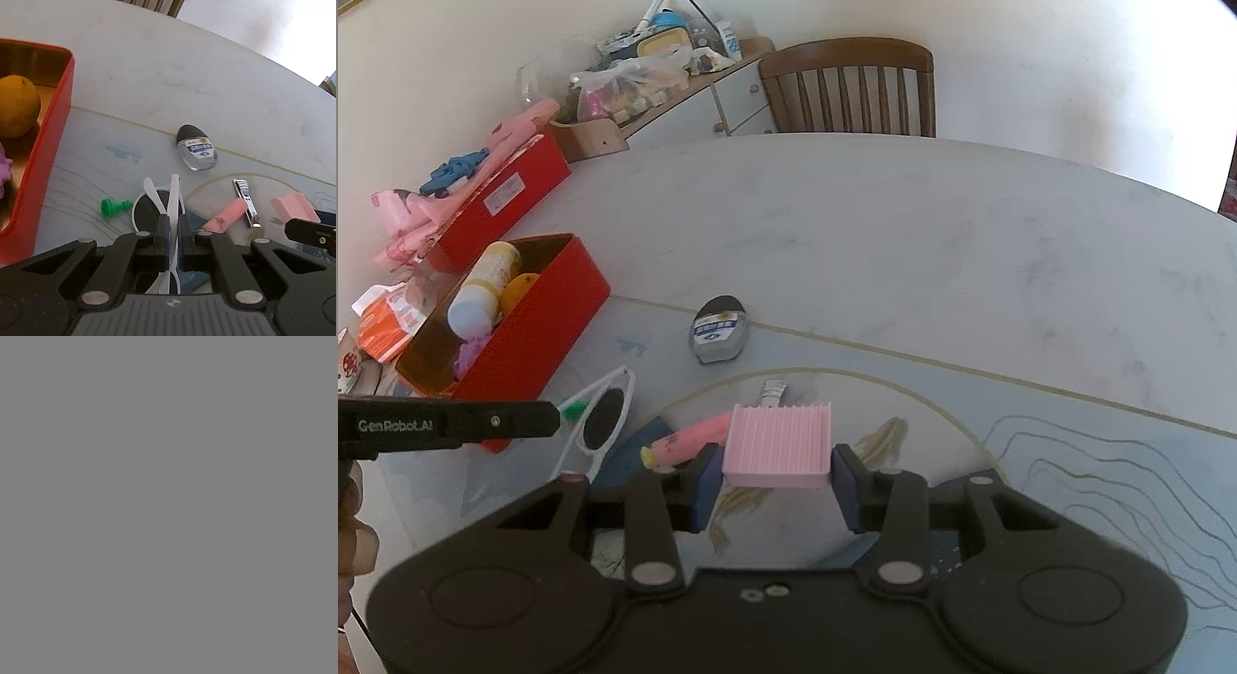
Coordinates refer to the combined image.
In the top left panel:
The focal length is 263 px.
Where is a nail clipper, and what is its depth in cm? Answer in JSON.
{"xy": [250, 212], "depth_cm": 25.2}
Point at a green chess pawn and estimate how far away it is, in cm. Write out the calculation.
Pixel: (111, 206)
Opposite edges: (100, 209), (130, 209)
Apparent size = 130 - 100 = 30 px
Actual size: about 2.5 cm
Distance from the camera = focal length * actual size / apparent size = 263 * 2.5 / 30 = 21.9 cm
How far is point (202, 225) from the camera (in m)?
0.23
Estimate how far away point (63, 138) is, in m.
0.23
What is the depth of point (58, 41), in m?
0.31
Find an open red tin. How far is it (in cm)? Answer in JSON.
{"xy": [48, 121], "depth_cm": 16.8}
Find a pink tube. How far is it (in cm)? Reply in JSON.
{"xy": [225, 214], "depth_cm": 23.1}
